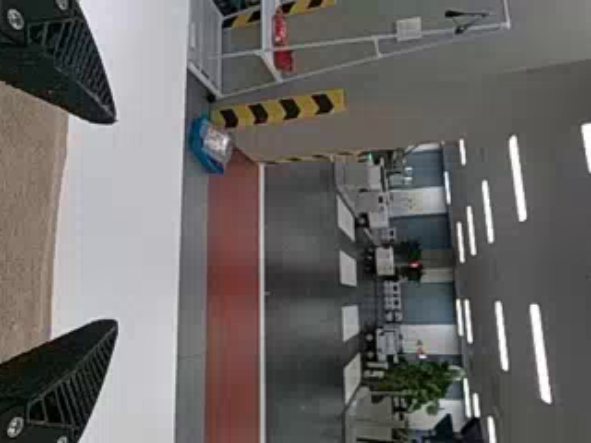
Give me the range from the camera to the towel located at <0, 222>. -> Roughly 26.7 centimetres from the viewpoint.
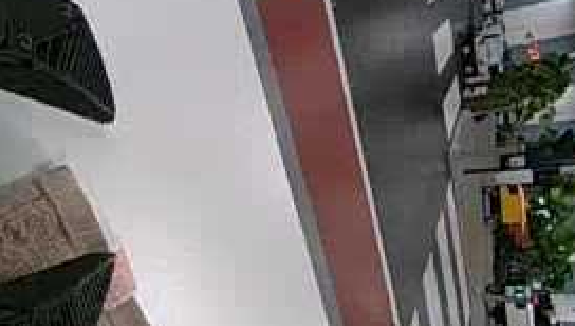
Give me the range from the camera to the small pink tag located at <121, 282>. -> Roughly 20.2 centimetres from the viewpoint.
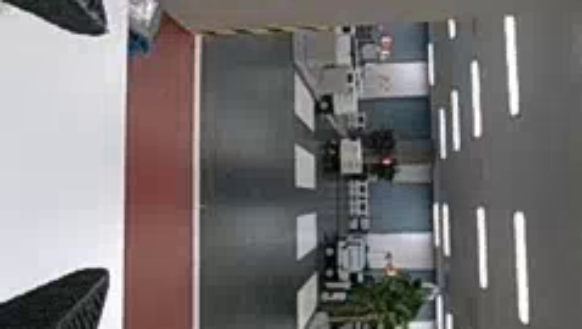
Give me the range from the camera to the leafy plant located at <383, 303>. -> Roughly 899.6 centimetres from the viewpoint.
